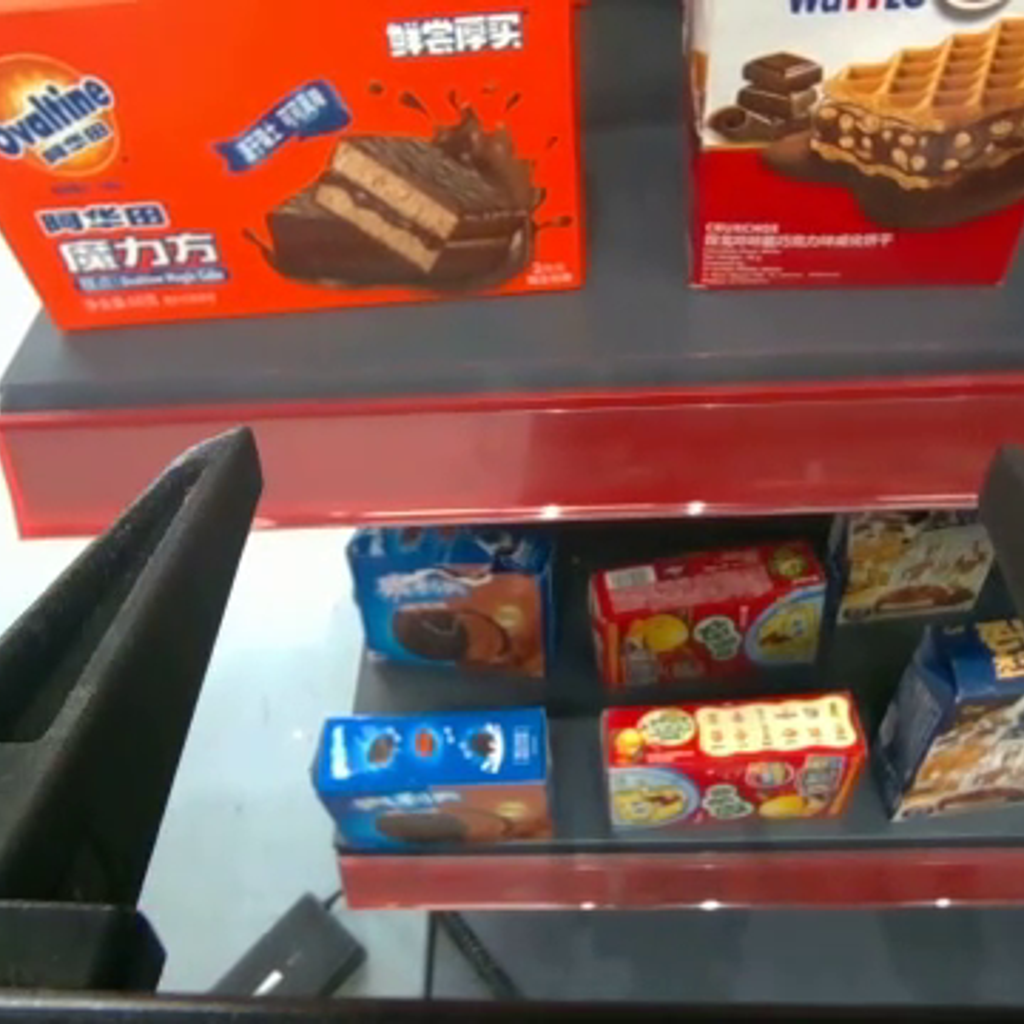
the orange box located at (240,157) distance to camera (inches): 9.7
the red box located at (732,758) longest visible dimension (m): 0.139
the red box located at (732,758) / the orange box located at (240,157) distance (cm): 38.7
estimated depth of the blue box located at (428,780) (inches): 19.8
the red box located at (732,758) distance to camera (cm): 50.4
